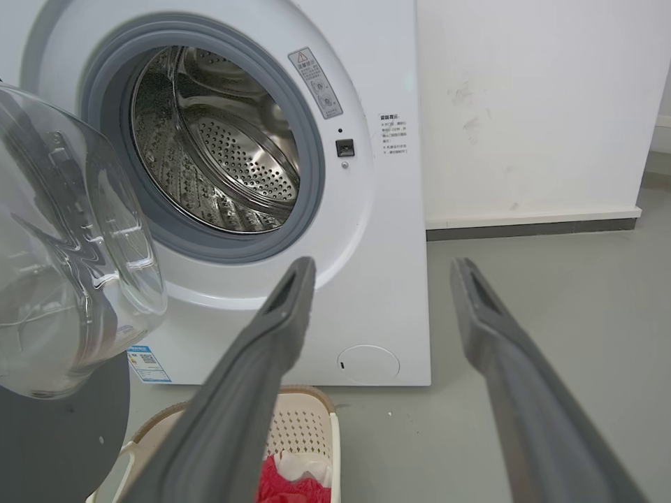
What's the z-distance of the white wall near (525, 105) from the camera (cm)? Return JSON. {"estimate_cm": 86.5}
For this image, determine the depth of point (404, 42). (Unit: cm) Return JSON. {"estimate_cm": 35.6}
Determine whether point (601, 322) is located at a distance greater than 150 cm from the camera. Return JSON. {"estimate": false}
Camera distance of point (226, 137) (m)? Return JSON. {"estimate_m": 0.875}
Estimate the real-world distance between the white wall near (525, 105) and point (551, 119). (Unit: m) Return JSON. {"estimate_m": 0.084}
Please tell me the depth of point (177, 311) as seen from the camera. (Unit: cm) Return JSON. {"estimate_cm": 63.9}
